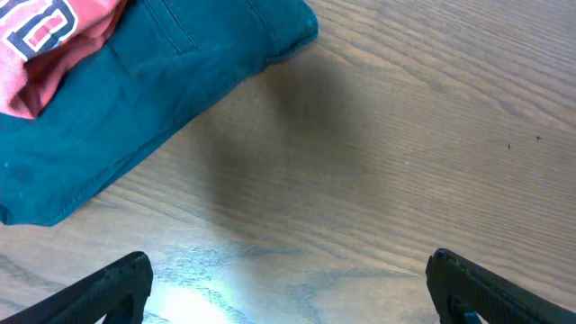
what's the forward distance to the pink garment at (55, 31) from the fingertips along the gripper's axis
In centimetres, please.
10.3 cm
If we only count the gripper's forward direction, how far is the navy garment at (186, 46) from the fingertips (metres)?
0.151 m
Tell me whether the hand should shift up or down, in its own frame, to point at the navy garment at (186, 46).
up
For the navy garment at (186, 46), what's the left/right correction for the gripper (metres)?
0.073 m to the left
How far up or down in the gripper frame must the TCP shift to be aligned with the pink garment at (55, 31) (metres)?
0.067 m up
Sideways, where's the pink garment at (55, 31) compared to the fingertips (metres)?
0.128 m to the left
